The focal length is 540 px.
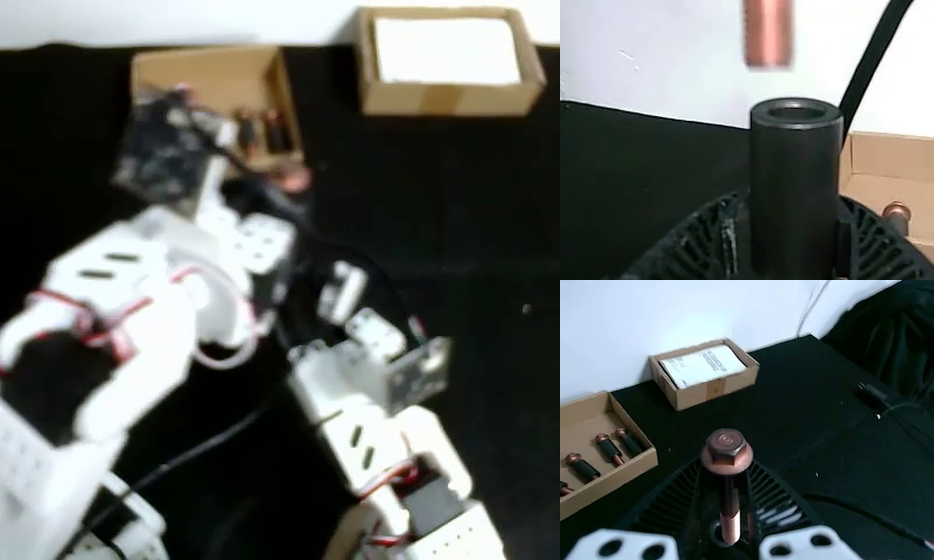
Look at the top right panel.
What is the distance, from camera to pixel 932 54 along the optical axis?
0.490 m

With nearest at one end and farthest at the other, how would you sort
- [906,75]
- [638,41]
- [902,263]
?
[902,263], [906,75], [638,41]

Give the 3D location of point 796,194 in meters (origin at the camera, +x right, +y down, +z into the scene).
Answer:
(0.011, 0.012, 0.120)

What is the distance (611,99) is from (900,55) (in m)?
0.438

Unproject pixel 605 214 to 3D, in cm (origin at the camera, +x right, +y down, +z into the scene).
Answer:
(-13.1, 7.0, 53.2)

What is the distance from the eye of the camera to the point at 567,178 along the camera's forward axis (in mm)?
632

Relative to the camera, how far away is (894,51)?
50.9cm

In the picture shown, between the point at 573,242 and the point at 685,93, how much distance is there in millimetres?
263

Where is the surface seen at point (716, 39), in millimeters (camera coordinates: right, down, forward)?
(-35, -118, 637)

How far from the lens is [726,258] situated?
116 millimetres

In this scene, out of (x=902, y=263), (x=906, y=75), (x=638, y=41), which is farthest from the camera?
(x=638, y=41)

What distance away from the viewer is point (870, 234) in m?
0.116

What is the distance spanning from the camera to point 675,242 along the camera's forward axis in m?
0.112

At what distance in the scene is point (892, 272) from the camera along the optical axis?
0.337ft

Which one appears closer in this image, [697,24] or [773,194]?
[773,194]

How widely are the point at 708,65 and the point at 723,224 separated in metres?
0.550

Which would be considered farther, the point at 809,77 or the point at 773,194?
the point at 809,77

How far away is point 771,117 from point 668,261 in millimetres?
38

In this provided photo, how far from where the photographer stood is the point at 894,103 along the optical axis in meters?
0.528

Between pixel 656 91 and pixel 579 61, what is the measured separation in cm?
14.2

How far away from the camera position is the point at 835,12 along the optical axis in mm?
542
